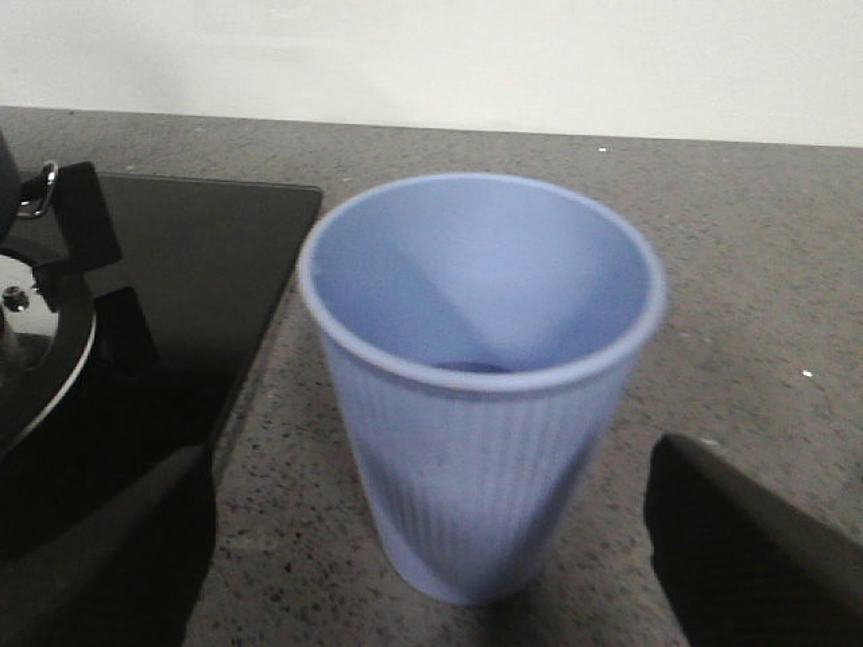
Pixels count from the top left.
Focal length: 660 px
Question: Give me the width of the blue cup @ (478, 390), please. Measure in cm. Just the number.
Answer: 7.8

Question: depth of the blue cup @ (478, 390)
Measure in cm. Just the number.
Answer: 12.6

